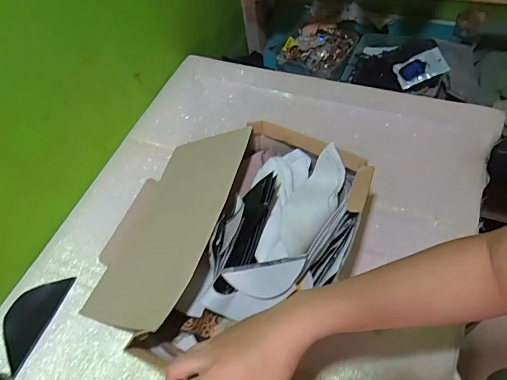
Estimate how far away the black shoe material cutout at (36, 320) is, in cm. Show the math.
Edge pixels: (74, 277), (12, 376)
True span ≈ 16.6 cm
Span in pixels = √((74 − 12)² + (376 − 277)²) = 117 px
Focal length ≈ 400 px
Depth = focal length × true span / span in pixels = 400 × 16.6 / 117 = 56.8 cm
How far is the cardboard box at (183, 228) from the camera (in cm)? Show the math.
Edge pixels: (80, 314), (367, 161)
True span ≈ 45.3 cm
Span in pixels = √((367 − 80)² + (314 − 161)²) = 325 px
Depth = focal length × true span / span in pixels = 400 × 45.3 / 325 = 55.8 cm
